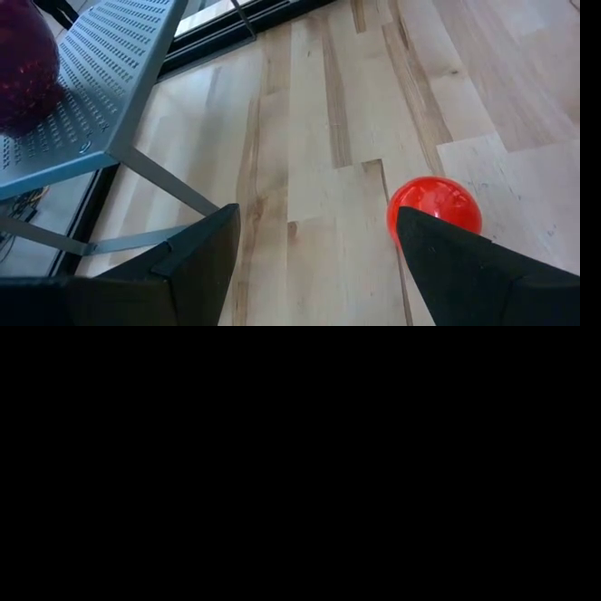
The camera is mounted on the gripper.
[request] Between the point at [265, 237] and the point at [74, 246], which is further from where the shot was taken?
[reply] the point at [74, 246]
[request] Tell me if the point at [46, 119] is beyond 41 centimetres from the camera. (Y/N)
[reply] N
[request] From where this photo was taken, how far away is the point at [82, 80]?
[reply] about 26.6 centimetres
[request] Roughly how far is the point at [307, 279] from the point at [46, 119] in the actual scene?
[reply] about 25.5 centimetres
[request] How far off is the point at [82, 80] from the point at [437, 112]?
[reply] about 31.9 centimetres
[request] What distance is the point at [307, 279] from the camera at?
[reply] about 22.1 centimetres
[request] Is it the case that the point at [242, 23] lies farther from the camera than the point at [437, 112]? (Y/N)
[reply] Y
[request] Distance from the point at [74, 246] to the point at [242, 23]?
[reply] about 37.8 centimetres
